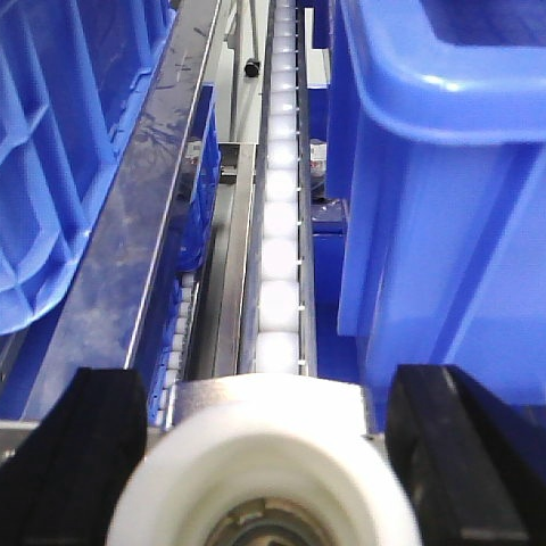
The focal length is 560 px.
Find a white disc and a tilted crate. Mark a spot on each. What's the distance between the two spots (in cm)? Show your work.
White disc: at (265, 479), depth ~ 9.4 cm
Tilted crate: at (5, 171), depth ~ 24.1 cm
Offset in the image plane ~ 13.3 cm
Depth offset = 24.1 - 9.4 = 14.7 cm
Total distance = sqrt(offset in the image plane**2 + depth offset**2) = sqrt(13.3**2 + 14.7**2) = 19.8 cm
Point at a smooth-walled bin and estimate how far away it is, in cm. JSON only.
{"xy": [470, 171], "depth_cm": 15.5}
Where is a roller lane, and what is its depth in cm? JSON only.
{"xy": [279, 228], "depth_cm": 32.2}
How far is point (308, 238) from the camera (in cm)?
33.0
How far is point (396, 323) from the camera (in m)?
0.215
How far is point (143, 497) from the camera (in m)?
0.083
